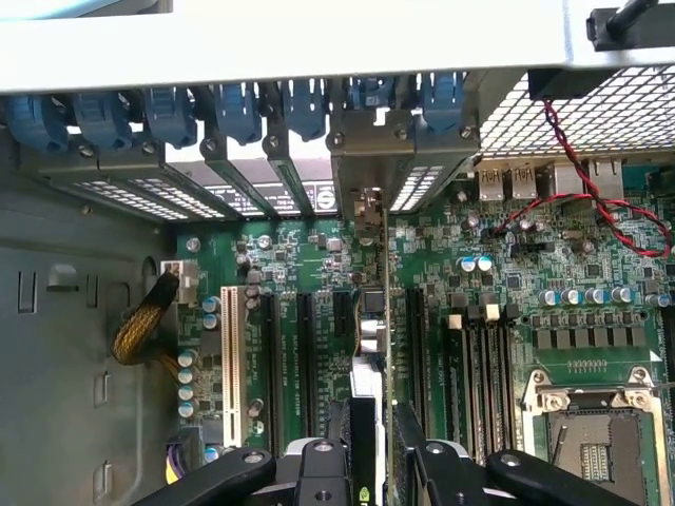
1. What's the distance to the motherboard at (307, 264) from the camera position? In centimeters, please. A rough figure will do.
24
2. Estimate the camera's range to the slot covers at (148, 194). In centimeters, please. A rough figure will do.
17
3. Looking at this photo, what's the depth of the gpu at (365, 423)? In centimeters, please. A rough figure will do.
14
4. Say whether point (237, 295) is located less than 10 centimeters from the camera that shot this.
no
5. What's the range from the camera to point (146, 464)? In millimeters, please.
209
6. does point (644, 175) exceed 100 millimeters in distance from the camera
yes
